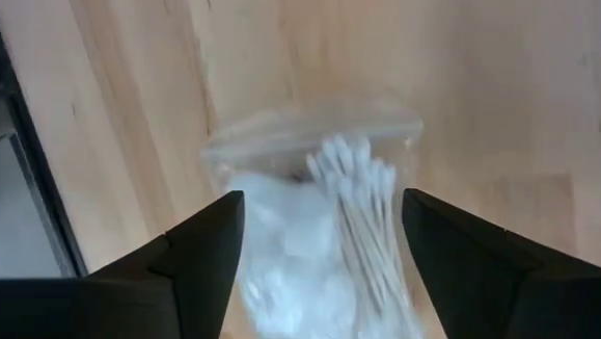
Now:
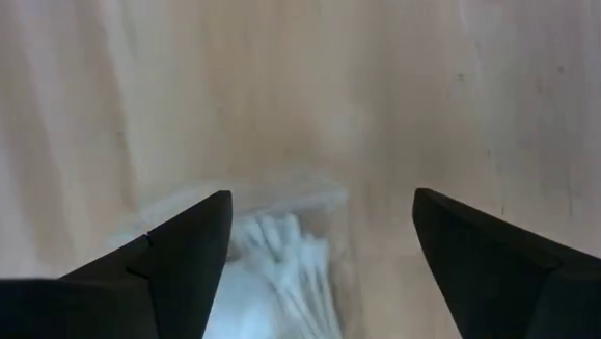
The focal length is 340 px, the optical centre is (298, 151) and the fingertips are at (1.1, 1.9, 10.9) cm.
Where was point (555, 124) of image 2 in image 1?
out of view
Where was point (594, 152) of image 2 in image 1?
out of view
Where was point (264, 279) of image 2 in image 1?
[334, 199]
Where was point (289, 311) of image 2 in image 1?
[357, 225]
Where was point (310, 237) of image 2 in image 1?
[380, 164]
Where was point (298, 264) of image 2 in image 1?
[368, 186]
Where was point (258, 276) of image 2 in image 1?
[329, 199]
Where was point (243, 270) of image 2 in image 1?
[315, 194]
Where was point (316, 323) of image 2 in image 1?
[379, 239]
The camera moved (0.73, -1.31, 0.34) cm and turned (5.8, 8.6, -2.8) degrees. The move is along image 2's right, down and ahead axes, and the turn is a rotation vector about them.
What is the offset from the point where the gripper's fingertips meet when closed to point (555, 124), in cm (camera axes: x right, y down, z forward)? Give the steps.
Match in image 1: out of view, so can't triangulate
Depth ≈ 10.7 cm
Right of the camera = (x - centre x) × depth / focal length = (555 - 298) × 10.7 / 340 = 8.1 cm
Down from the camera = (y - centre y) × depth / focal length = (124 - 151) × 10.7 / 340 = -0.8 cm
Offset = (right, down, depth) - fingertips = (8.1, -0.8, 10.7) - (1.1, 1.9, 10.9) = (7.0, -2.7, -0.2) cm
Between the fingers? no
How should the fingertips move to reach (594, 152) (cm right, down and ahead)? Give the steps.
Match in image 1: out of view, so can't triangulate
Depth ≈ 10.5 cm
Right of the camera ≈ 9.3 cm
Down from the camera ≈ 0.0 cm
Offset = (right, down, depth) - fingertips = (9.3, 0.0, 10.5) - (1.1, 1.9, 10.9) = (8.2, -1.9, -0.4) cm
Between the fingers? no
